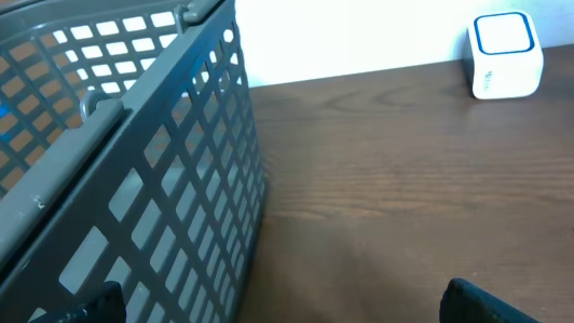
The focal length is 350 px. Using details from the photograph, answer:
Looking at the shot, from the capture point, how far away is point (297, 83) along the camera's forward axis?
0.685m

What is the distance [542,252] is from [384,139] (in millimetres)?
236

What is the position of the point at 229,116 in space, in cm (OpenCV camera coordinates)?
(-4.8, -3.8, 29.4)

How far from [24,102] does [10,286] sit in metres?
0.372

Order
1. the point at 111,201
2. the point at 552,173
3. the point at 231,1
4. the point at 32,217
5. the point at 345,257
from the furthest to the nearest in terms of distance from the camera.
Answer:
the point at 552,173, the point at 345,257, the point at 231,1, the point at 111,201, the point at 32,217

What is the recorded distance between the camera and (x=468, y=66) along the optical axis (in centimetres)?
57.1

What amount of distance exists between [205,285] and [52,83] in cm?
32.7

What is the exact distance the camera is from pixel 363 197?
44.0cm

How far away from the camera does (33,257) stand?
10.7 centimetres

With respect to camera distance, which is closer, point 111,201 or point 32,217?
point 32,217

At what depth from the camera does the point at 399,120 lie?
539mm

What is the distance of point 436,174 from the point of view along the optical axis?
44.6 centimetres

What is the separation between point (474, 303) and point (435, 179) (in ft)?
1.234

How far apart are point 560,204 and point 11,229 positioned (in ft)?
1.555

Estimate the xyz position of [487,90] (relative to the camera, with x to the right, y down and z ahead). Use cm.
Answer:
(29.7, -10.6, 52.3)

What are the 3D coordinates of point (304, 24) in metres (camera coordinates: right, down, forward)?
(0.031, -0.240, 0.621)

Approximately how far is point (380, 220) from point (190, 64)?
0.294 m

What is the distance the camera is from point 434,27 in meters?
0.605

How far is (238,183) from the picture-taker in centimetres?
32.6

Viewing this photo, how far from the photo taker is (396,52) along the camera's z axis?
639 mm

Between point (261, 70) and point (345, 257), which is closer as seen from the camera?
point (345, 257)

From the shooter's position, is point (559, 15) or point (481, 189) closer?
point (481, 189)

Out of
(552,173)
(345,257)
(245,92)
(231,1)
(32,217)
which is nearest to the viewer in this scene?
(32,217)
